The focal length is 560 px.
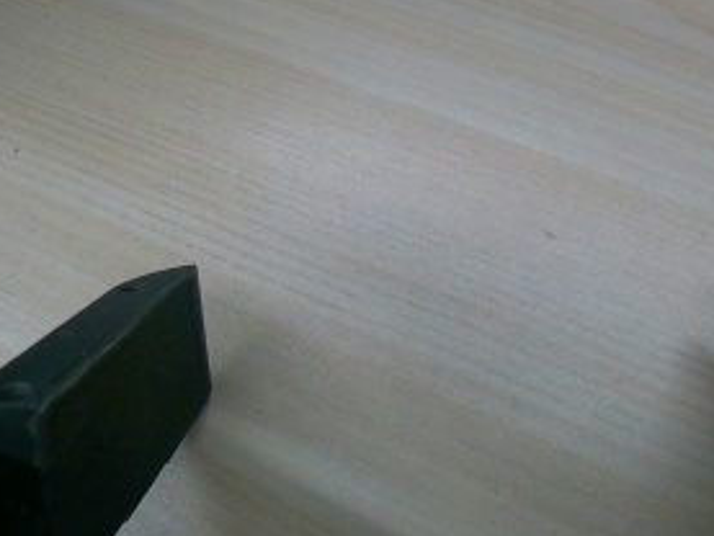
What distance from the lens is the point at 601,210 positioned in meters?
0.157

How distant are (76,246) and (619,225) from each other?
15.8cm

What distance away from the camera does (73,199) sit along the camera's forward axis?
0.180 meters

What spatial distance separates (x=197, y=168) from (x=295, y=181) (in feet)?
0.104

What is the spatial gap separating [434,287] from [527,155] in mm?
53

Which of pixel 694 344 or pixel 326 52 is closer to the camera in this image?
pixel 694 344

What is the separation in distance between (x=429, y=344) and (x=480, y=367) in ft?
0.048

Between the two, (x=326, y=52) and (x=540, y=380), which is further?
(x=326, y=52)

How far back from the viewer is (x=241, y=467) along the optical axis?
0.135 metres

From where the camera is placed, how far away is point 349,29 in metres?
0.203

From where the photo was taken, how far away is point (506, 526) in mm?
122

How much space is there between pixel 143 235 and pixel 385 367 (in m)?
0.082

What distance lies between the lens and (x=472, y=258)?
0.157m

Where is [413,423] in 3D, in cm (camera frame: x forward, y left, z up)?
(13.8, -1.4, -3.8)

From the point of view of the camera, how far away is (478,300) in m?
0.151

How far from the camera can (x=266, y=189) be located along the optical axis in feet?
0.574

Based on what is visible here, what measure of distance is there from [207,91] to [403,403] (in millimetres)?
125

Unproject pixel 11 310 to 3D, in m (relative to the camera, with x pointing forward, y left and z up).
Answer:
(0.165, 0.094, -0.011)

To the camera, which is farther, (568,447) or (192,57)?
(192,57)

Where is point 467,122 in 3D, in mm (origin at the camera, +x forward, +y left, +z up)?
(179, -36, 48)

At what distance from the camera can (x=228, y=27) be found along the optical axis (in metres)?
0.209
